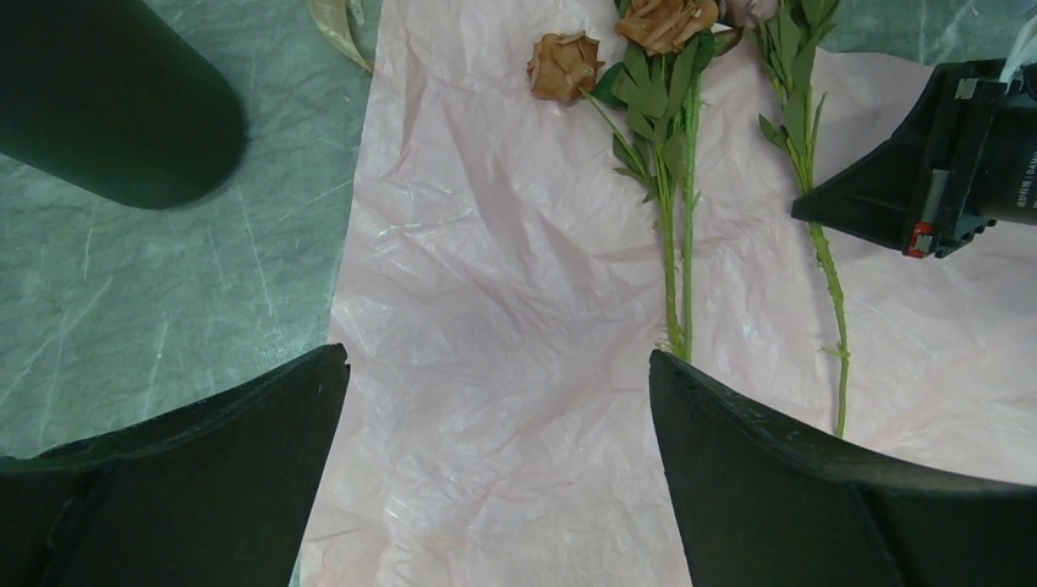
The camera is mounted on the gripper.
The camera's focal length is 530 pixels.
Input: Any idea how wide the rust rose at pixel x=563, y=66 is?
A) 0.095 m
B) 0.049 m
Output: B) 0.049 m
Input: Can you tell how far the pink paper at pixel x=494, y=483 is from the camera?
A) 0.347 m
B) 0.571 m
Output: A) 0.347 m
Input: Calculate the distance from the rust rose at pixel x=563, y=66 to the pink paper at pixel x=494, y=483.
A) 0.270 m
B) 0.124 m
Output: A) 0.270 m
